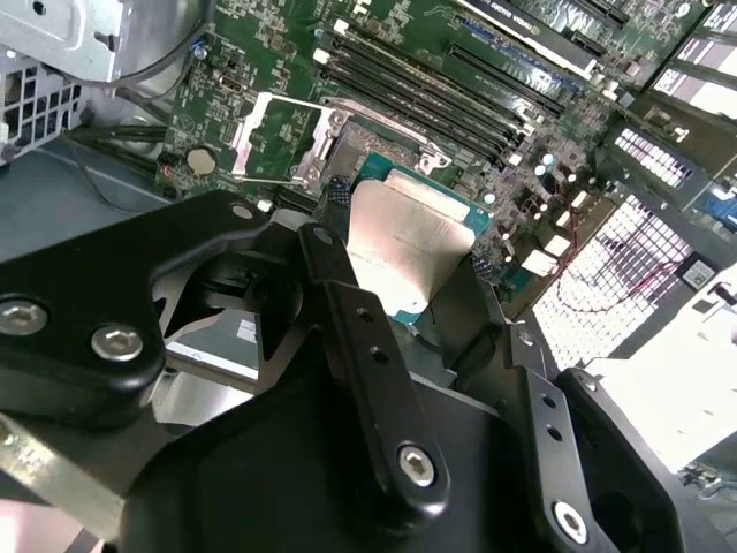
Prompt: What distance is there between the cpu seen at <409, 241> and the spot at pixel <585, 309>?
Response: approx. 211 mm

Prompt: What's the 3D distance the spot at pixel <632, 355> to the spot at pixel <575, 357>?
Response: approx. 57 mm

Prompt: How much distance separates the camera from the cpu seen at <409, 241>?
Response: approx. 147 mm

Prompt: If I'm looking through this camera, how far away is the spot at pixel <202, 135>?
Response: approx. 331 mm

Prompt: What depth would a depth sensor at the camera report for the spot at pixel <90, 265>?
Response: approx. 72 mm

Prompt: Distance of the spot at pixel <90, 265> relative to the spot at pixel <106, 212>?
Response: approx. 279 mm

Prompt: Using depth, how far is the spot at pixel <202, 135> from the spot at pixel <217, 99>?
Response: approx. 29 mm

